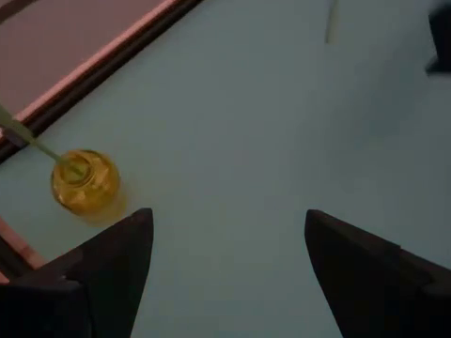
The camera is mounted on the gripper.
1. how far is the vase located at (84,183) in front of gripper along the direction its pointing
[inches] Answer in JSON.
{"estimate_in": 6}
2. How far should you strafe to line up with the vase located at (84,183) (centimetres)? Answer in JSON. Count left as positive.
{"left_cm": 12}
